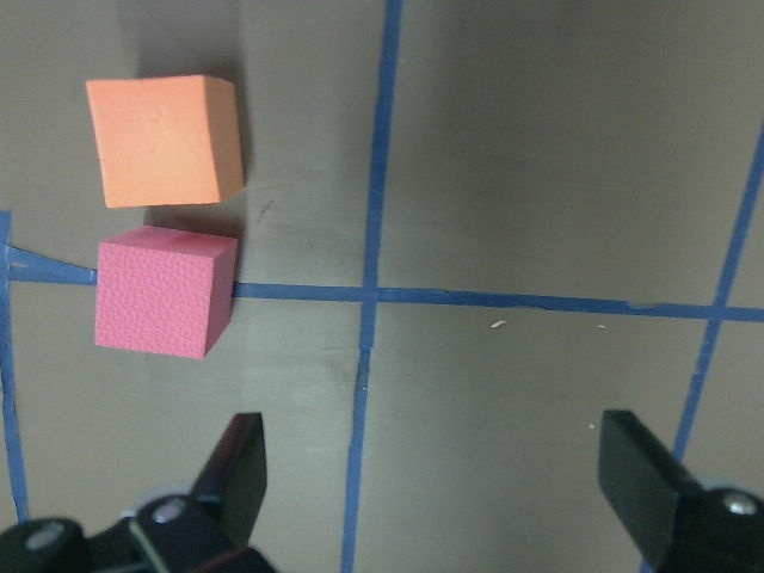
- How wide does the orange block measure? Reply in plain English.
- The physical width of the orange block comes out to 77 mm.
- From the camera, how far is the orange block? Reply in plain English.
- The orange block sits 271 mm from the camera.
